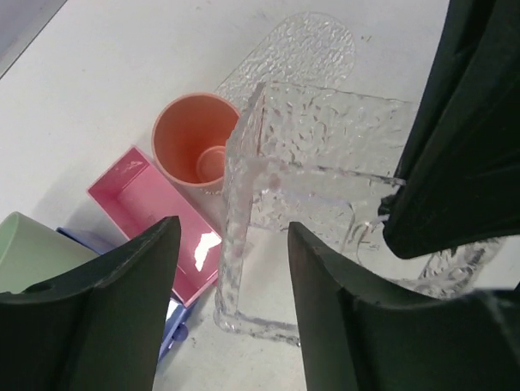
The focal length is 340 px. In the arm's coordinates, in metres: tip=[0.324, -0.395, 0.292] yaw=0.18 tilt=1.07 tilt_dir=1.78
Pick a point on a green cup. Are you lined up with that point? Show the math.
Green cup: at (14, 249)
Where the gripper would land, going straight down: (254, 243)
Error right in the picture: about -0.189 m
Error up in the picture: about -0.012 m
Picture right, in the arm's axes = (cos(yaw), sin(yaw)) = (cos(0.18), sin(0.18)) = (0.984, 0.179)
Picture up, in the arm's axes = (-sin(yaw), cos(yaw)) = (-0.179, 0.984)
Move = error right * picture right + error up * picture up = -0.189 * (0.984, 0.179) + (-0.012) * (-0.179, 0.984) = (-0.184, -0.046) m
Goal = tip + move = (0.324, -0.395) + (-0.184, -0.046) = (0.140, -0.441) m
Length of the move = sqrt((-0.184)^2 + (-0.046)^2) = 0.190 m
Lined up (within 0.02 m)? 0.190 >= 0.02, so no
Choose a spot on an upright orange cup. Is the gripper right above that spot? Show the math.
Upright orange cup: at (196, 137)
Where the gripper would land, going straight down: (254, 243)
Error right in the picture: about -0.064 m
Error up in the picture: about 0.116 m
Picture right, in the arm's axes = (cos(yaw), sin(yaw)) = (cos(0.18), sin(0.18)) = (0.984, 0.179)
Picture up, in the arm's axes = (-sin(yaw), cos(yaw)) = (-0.179, 0.984)
Move = error right * picture right + error up * picture up = -0.064 * (0.984, 0.179) + 0.116 * (-0.179, 0.984) = (-0.084, 0.103) m
Goal = tip + move = (0.324, -0.395) + (-0.084, 0.103) = (0.240, -0.292) m
Length of the move = sqrt((-0.084)^2 + 0.103^2) = 0.133 m
Lined up (within 0.02 m)? 0.133 >= 0.02, so no
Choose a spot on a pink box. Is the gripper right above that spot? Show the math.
Pink box: at (143, 205)
Where the gripper would land, going straight down: (254, 243)
Error right in the picture: about -0.138 m
Error up in the picture: about 0.044 m
Picture right, in the arm's axes = (cos(yaw), sin(yaw)) = (cos(0.18), sin(0.18)) = (0.984, 0.179)
Picture up, in the arm's axes = (-sin(yaw), cos(yaw)) = (-0.179, 0.984)
Move = error right * picture right + error up * picture up = -0.138 * (0.984, 0.179) + 0.044 * (-0.179, 0.984) = (-0.144, 0.019) m
Goal = tip + move = (0.324, -0.395) + (-0.144, 0.019) = (0.180, -0.376) m
Length of the move = sqrt((-0.144)^2 + 0.019^2) = 0.145 m
Lined up (within 0.02 m)? 0.145 >= 0.02, so no
